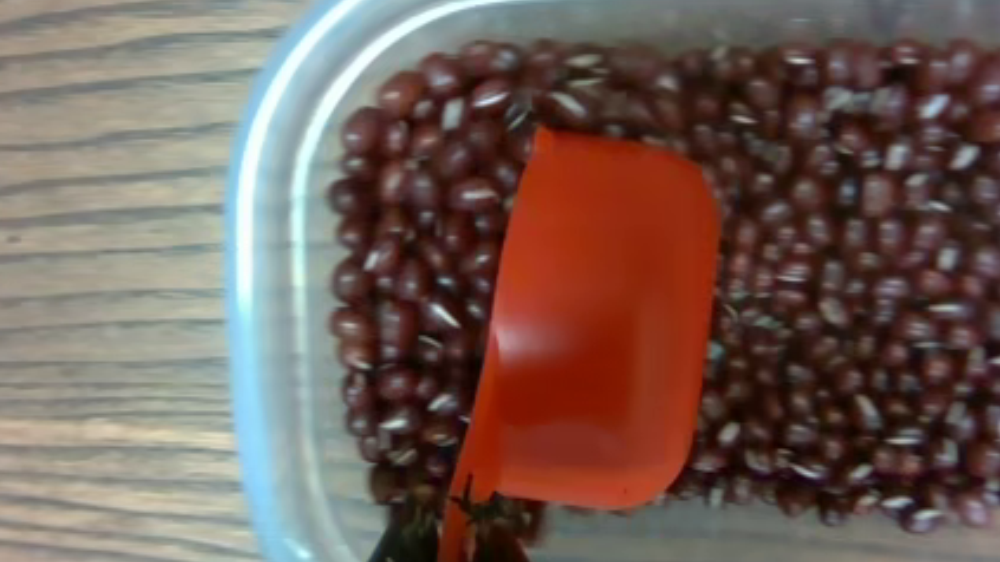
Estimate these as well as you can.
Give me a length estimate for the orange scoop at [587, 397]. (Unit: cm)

5.7 cm.

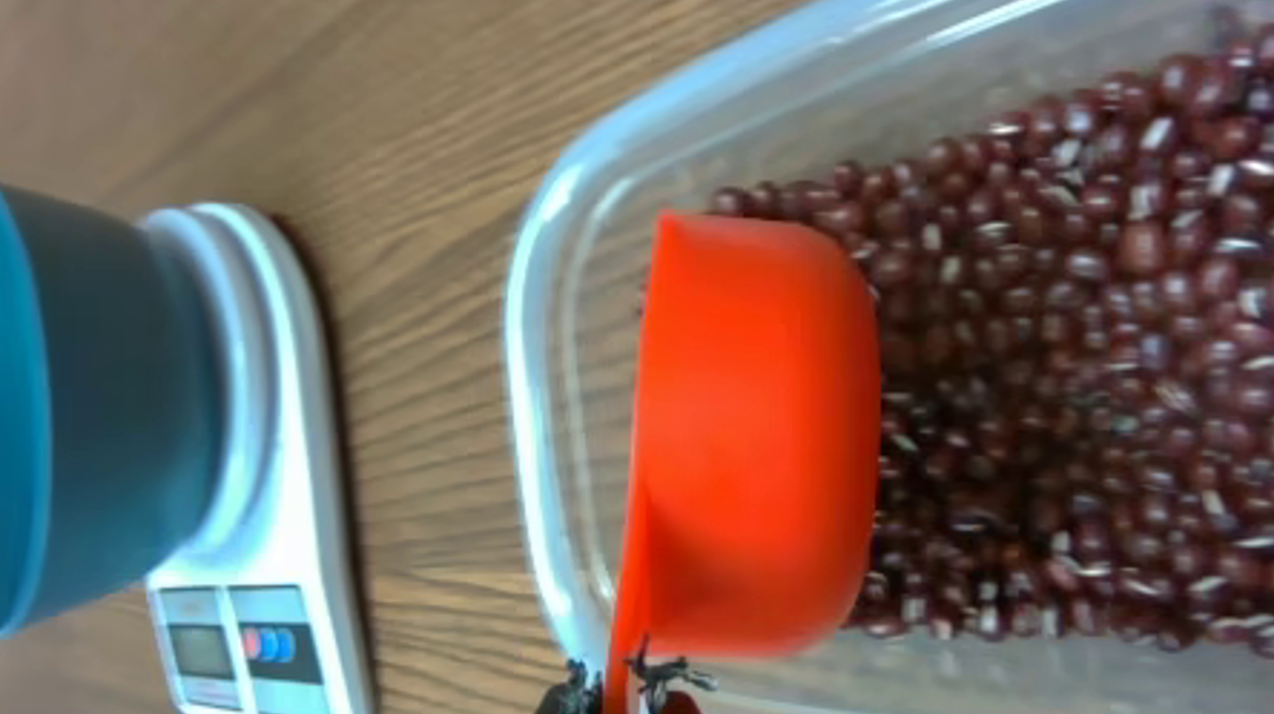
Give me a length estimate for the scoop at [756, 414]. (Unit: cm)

5.6 cm.

